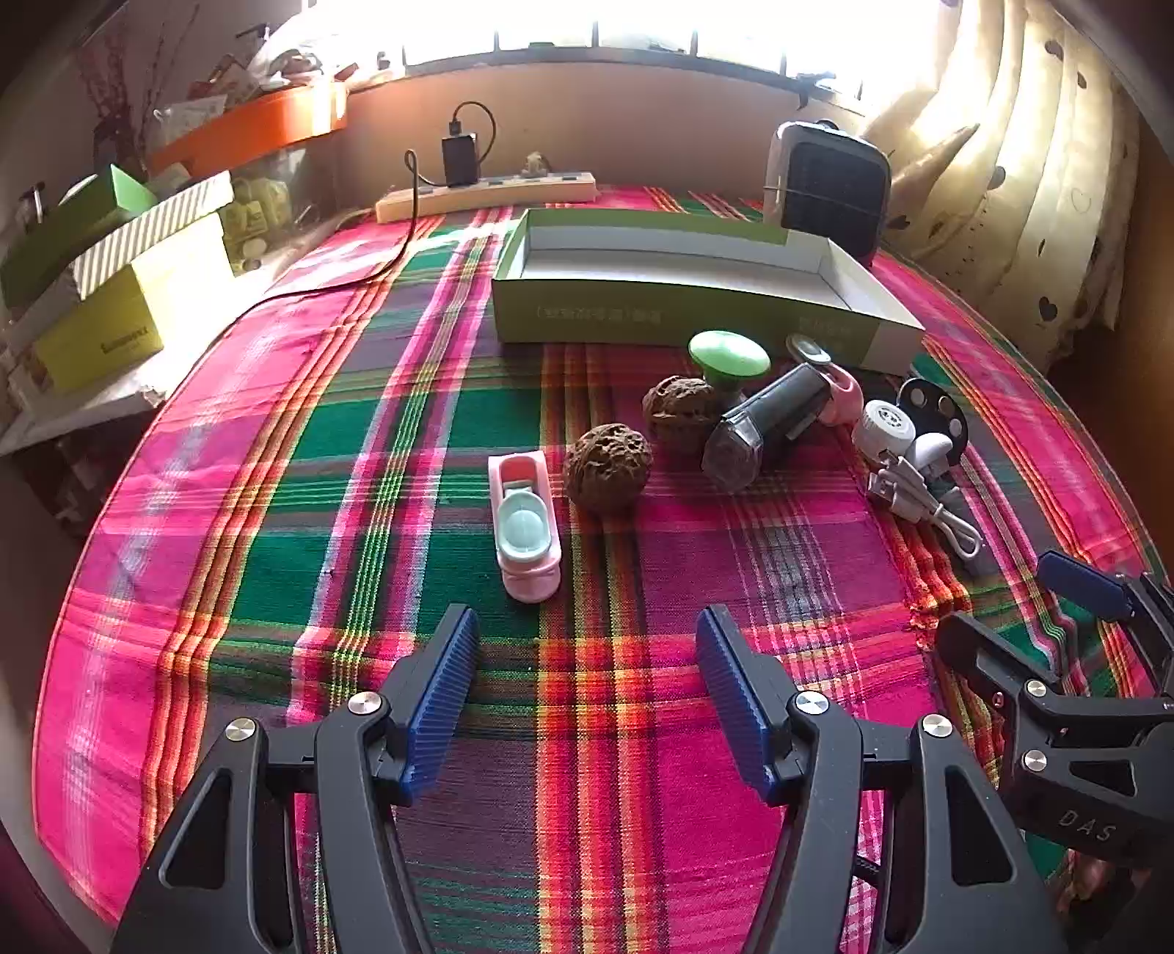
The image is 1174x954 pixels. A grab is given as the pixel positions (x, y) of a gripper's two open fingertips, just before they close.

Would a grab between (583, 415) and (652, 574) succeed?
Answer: Yes

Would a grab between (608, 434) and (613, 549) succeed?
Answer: Yes

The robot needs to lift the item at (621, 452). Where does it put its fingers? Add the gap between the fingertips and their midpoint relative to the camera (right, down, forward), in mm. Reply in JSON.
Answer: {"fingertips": [[582, 418], [641, 572]], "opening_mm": 70, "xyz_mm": [7, -5, 152]}

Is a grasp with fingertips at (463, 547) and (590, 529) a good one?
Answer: Yes

